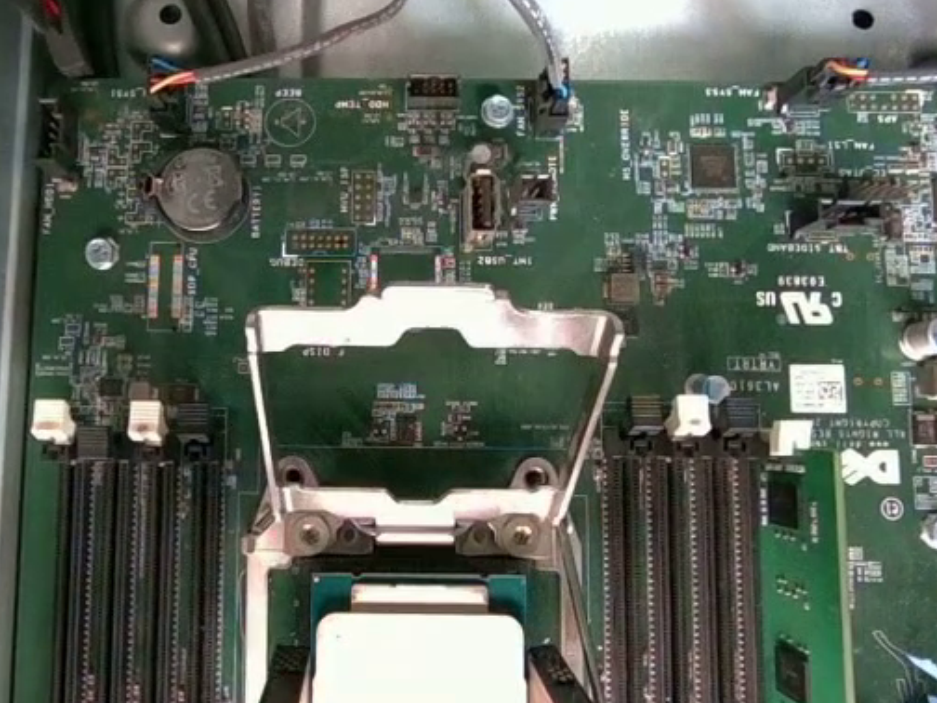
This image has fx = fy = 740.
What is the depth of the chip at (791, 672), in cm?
15.1
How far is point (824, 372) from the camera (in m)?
0.171
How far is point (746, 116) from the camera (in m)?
0.178
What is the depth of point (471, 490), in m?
0.158
